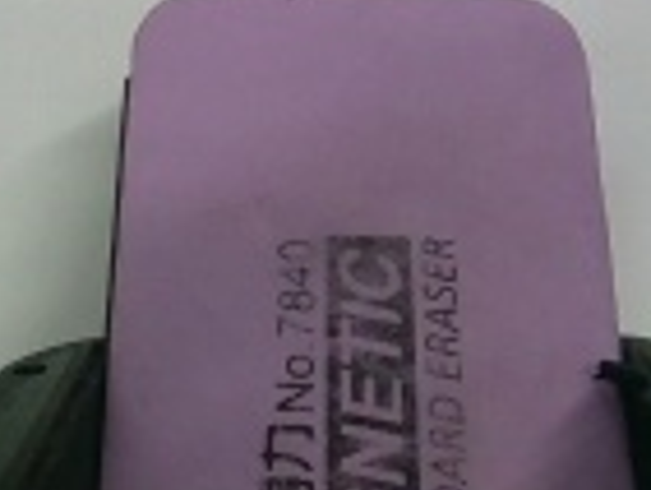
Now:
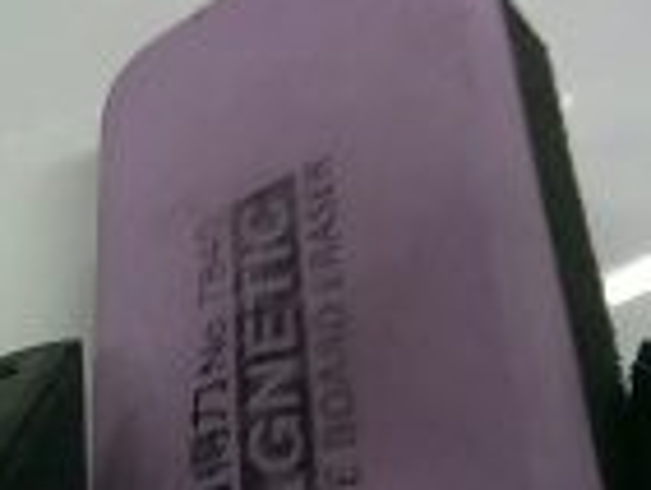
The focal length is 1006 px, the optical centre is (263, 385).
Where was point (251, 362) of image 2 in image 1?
moved
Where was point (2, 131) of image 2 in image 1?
out of view
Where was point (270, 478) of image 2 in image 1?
moved
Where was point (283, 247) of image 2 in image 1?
moved
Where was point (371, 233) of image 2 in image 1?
moved
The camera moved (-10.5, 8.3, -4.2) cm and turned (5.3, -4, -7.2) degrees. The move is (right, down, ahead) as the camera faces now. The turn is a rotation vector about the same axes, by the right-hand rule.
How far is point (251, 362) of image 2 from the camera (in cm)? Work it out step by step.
In image 1: it moved, so can't triangulate
Depth ≈ 9.8 cm
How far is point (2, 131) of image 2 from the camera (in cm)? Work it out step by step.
In image 1: out of view, so can't triangulate
Depth ≈ 15.9 cm
